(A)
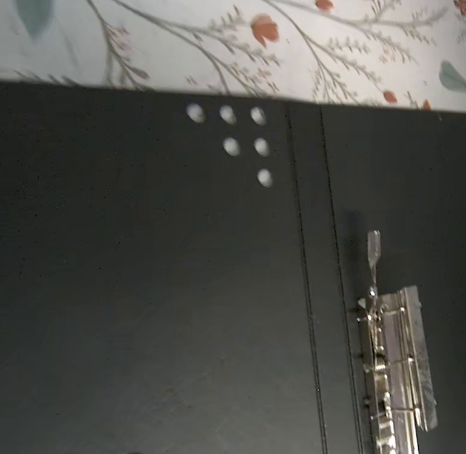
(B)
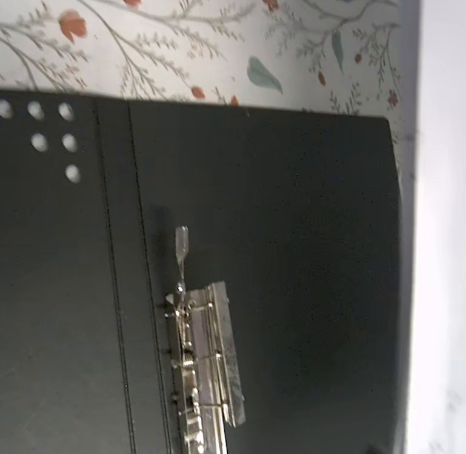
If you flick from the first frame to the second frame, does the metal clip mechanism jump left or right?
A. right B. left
B
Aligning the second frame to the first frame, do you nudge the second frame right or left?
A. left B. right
B
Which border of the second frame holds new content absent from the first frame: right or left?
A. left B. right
B
